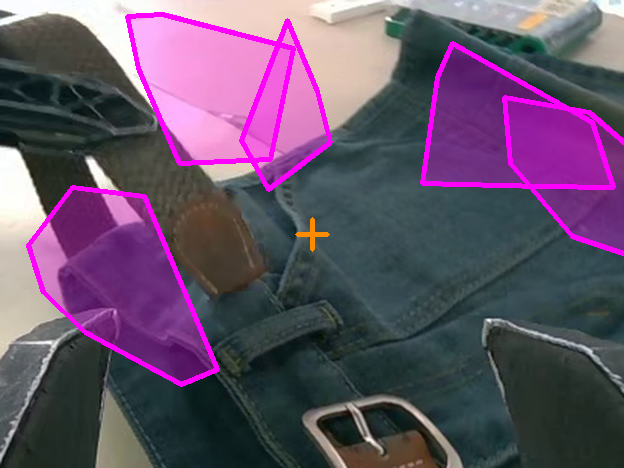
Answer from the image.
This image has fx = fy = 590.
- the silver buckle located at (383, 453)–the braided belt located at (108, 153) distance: 14.3 centimeters
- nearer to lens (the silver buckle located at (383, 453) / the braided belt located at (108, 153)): The silver buckle
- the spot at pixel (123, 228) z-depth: 26.2 centimeters
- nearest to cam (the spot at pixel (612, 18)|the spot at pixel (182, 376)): The spot at pixel (182, 376)
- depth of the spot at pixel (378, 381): 22.2 centimeters
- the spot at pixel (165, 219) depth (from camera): 21.9 centimeters
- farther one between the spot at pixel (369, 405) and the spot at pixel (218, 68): The spot at pixel (218, 68)
